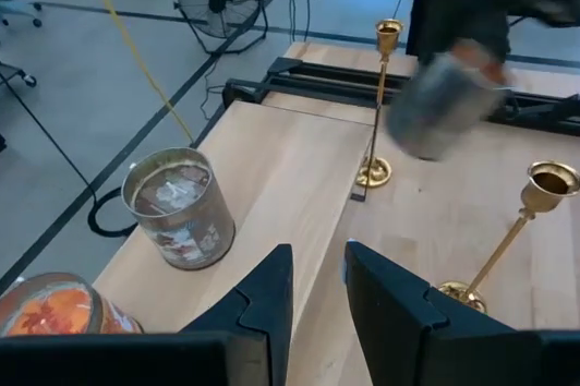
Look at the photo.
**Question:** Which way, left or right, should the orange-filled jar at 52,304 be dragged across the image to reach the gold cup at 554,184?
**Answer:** right

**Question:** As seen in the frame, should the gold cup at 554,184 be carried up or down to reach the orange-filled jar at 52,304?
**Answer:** down

